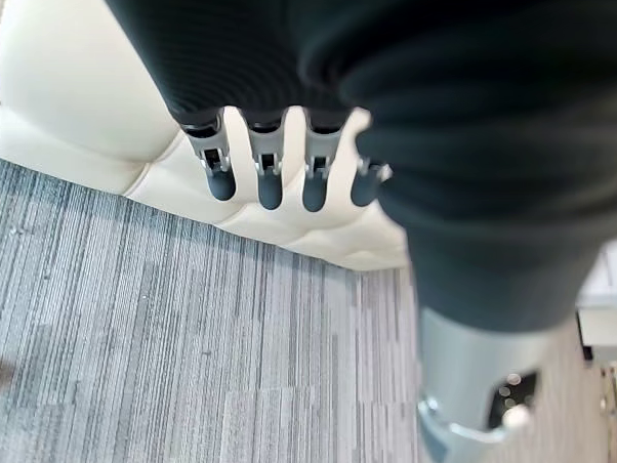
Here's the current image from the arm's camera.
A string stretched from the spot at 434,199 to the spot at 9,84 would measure 17.6 in.
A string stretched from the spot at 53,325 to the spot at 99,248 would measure 5.5 in.
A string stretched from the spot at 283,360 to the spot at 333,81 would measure 32.4 in.
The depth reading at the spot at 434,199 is 2.4 in.
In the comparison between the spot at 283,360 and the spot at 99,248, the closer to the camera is the spot at 99,248.
